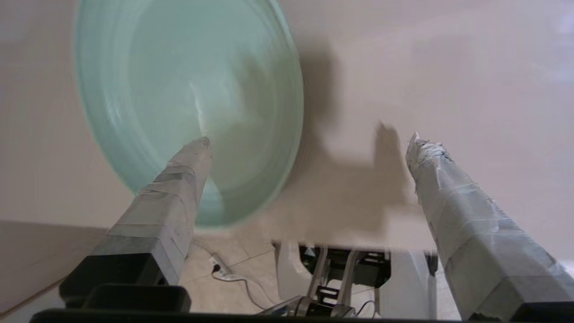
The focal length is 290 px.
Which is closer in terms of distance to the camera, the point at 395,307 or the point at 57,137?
the point at 57,137

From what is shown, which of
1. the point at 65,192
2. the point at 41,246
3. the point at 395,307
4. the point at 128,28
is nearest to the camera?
the point at 128,28

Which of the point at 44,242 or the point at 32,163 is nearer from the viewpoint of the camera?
the point at 32,163

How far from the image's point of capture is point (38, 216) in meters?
0.380

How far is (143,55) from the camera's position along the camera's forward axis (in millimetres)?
221

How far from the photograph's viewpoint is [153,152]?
24.1 centimetres

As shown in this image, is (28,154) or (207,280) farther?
(207,280)

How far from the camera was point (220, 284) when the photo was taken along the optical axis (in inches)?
57.37

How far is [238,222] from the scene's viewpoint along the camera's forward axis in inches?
8.65

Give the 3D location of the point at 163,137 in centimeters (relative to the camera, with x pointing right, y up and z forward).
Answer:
(-10.4, 2.2, 23.6)

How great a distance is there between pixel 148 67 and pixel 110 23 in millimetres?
40

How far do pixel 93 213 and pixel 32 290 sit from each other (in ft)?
5.597

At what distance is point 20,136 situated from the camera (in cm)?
33.4

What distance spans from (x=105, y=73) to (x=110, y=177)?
0.349 feet

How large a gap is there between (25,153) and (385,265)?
986 mm

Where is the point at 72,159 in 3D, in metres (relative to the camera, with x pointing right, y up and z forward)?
(-0.230, 0.004, 0.301)

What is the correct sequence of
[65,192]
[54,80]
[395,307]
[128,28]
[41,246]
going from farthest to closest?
[41,246] > [395,307] > [65,192] > [54,80] > [128,28]

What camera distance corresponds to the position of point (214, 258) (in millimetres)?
1493

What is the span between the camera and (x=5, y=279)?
132.0cm

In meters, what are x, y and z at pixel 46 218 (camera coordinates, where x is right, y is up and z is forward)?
(-0.319, -0.071, 0.372)

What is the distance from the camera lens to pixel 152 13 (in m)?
0.206

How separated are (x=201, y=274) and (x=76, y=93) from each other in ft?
4.544

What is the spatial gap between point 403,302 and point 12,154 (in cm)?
103.4
